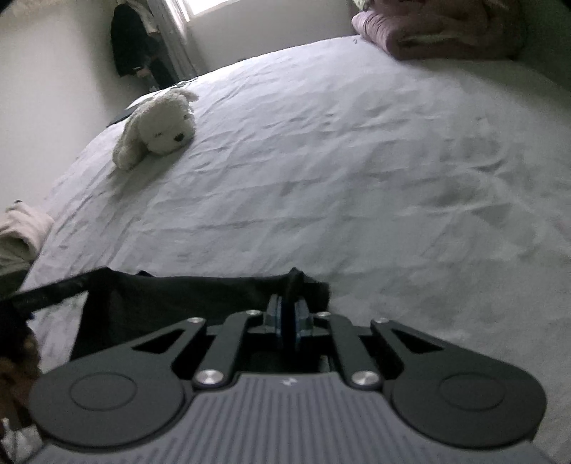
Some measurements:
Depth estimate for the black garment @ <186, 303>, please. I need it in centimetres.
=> I'd estimate 18 cm.
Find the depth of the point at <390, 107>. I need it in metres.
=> Estimated at 0.37 m.
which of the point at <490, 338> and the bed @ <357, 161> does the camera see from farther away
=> The bed @ <357, 161> is further.
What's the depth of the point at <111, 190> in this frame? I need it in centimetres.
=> Somewhere near 47 cm.
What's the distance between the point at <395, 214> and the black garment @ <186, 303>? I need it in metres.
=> Somewhere around 0.19 m.
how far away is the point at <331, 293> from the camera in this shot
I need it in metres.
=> Maybe 0.19 m.
